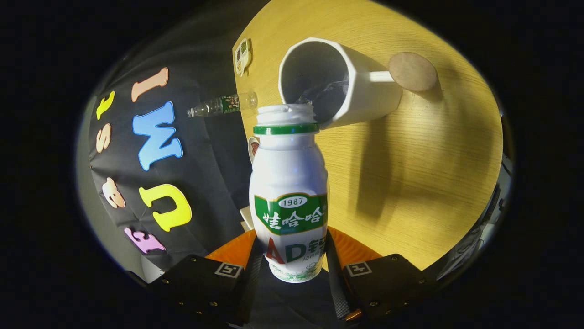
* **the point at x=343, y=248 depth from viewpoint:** 9.3 centimetres
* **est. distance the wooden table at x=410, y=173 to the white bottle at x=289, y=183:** 16.8 centimetres
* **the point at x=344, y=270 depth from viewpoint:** 6.3 centimetres
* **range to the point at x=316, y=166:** 8.7 centimetres
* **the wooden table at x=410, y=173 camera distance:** 14.9 centimetres
